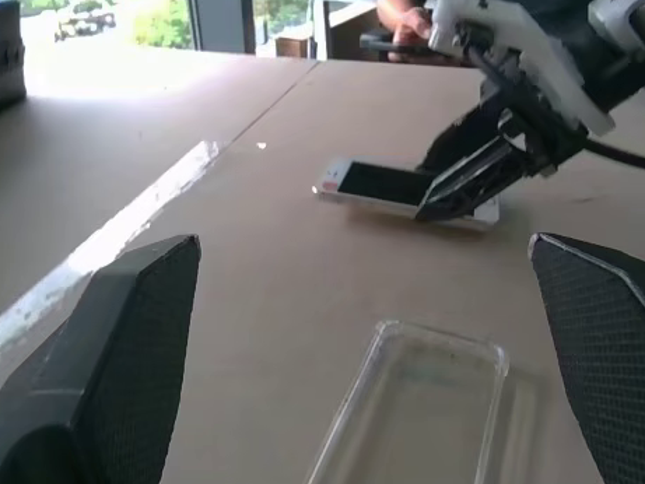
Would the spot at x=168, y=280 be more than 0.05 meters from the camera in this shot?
yes
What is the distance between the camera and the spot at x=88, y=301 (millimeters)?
71 millimeters
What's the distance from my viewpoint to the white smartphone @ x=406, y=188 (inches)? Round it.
14 inches
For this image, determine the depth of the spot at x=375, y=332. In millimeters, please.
267 millimeters
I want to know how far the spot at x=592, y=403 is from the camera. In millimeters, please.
82 millimeters
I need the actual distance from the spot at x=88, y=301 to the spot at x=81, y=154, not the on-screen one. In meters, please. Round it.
0.42 meters
